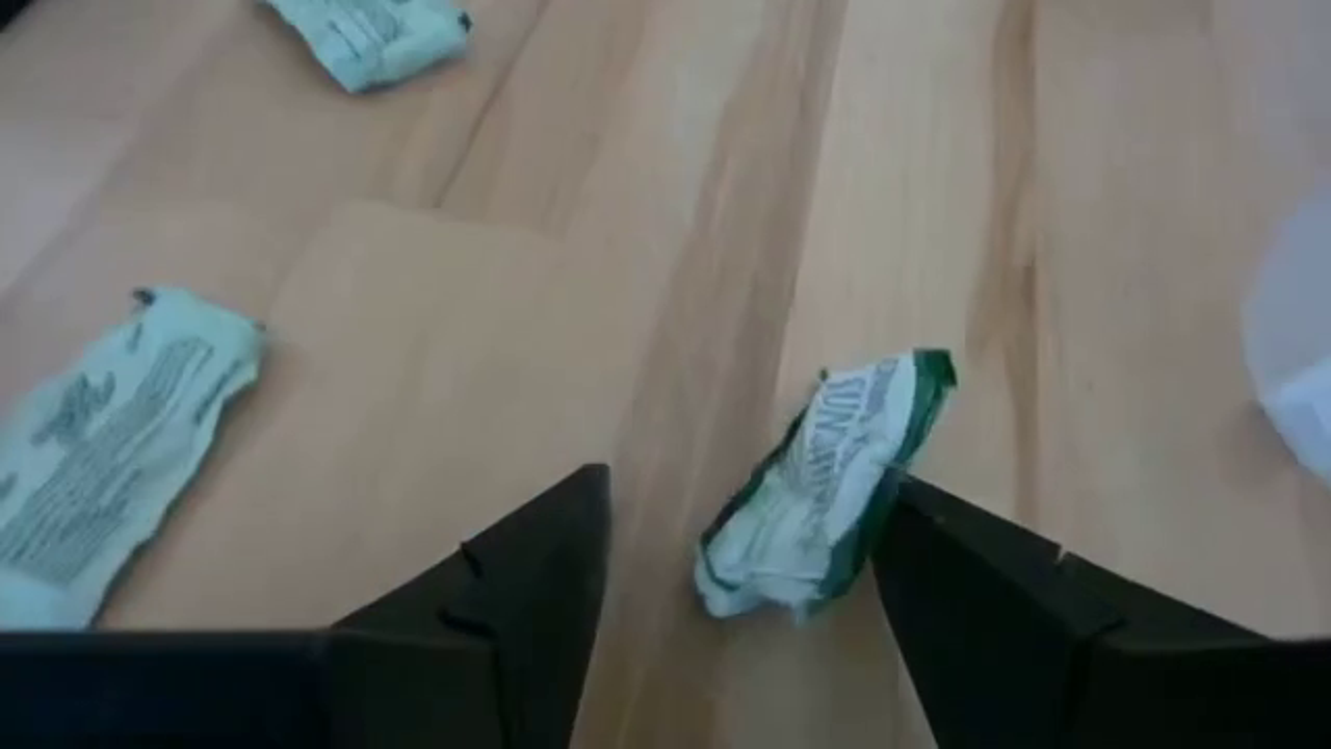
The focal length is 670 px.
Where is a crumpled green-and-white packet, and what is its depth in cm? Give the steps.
Pixel: (822, 489)
Opposite edges: (778, 445), (882, 522)
Apparent span = sqrt((882 - 778)^2 + (522 - 445)^2) = 129 px
Actual span: about 1.8 cm
Depth = focal length * actual span / apparent span = 670 * 1.8 / 129 = 9.3 cm
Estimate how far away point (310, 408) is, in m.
0.111
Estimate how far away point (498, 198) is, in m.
0.129
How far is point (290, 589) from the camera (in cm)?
10.0
